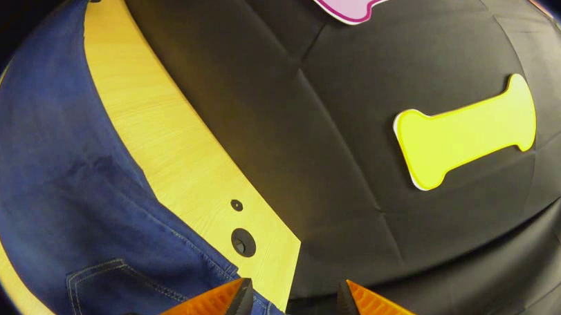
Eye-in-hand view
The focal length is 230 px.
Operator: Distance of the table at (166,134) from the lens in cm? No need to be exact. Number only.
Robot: 34
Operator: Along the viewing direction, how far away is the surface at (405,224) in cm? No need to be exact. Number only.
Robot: 38
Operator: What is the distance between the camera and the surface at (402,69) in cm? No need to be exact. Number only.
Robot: 27
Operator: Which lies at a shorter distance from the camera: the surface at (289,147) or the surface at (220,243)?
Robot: surface at (220,243)
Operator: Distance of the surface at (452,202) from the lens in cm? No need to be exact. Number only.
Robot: 32
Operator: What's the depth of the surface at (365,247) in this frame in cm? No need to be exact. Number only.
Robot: 44
